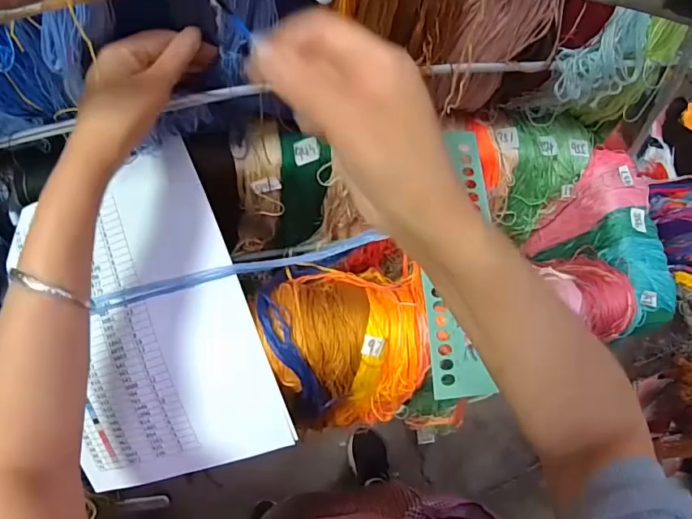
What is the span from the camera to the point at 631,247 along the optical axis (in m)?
0.479

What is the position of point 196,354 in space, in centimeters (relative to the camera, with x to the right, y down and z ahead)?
(-12.9, 8.4, 42.1)

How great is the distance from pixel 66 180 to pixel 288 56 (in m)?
0.168

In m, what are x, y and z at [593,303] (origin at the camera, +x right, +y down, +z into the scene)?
(0.250, 0.039, 0.458)

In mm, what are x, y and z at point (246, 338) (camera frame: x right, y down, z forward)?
(-87, 69, 432)

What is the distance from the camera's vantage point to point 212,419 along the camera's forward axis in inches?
16.61

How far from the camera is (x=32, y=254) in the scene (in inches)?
11.08

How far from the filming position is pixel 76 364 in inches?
12.10

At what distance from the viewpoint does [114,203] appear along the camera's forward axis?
438 millimetres

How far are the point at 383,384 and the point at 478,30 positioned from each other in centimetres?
32.4

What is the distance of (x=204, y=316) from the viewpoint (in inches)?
16.93

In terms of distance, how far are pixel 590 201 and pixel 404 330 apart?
27.1 cm

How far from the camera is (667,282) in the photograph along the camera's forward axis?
0.470m

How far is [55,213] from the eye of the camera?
0.285 metres

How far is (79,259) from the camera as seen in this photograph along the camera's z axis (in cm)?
30.1
